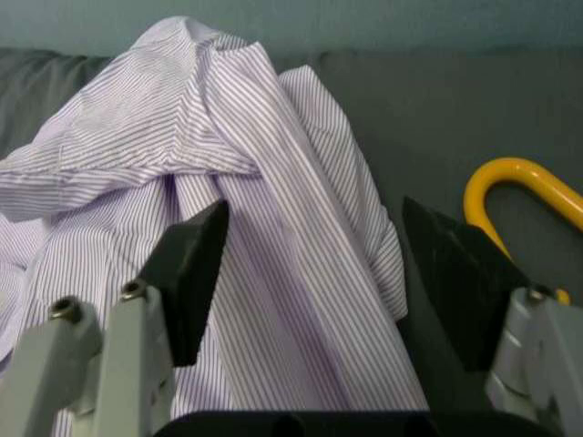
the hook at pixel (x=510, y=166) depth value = 7.0 inches
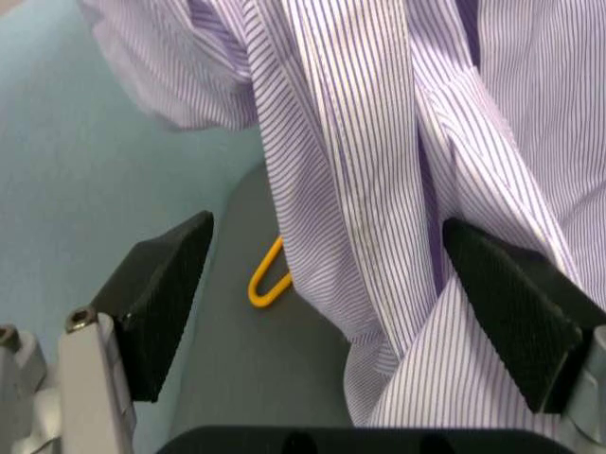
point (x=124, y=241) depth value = 17.4 inches
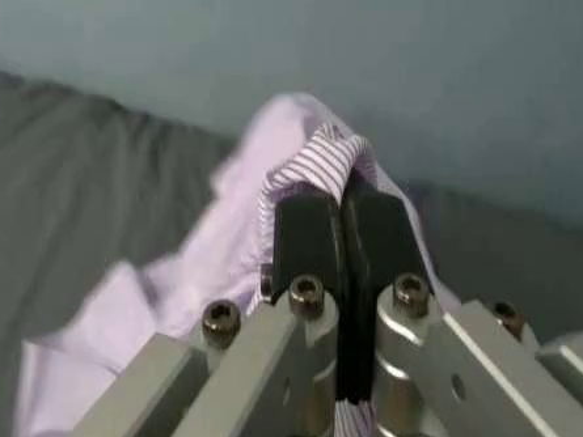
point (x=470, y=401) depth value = 2.9 inches
